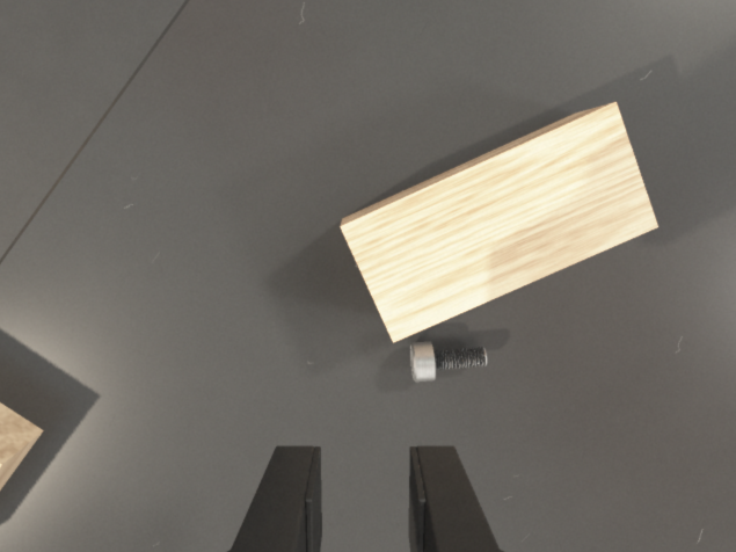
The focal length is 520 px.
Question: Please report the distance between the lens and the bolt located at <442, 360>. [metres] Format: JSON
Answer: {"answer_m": 0.202}

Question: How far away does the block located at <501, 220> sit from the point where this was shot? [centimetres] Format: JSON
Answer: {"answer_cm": 17.1}

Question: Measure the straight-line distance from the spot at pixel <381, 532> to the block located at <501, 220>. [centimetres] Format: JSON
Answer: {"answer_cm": 14.6}

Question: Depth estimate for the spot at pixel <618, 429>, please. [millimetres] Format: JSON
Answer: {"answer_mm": 221}

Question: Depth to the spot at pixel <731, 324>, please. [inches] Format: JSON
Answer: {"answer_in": 8.4}

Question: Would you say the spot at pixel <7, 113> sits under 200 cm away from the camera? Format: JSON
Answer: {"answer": true}

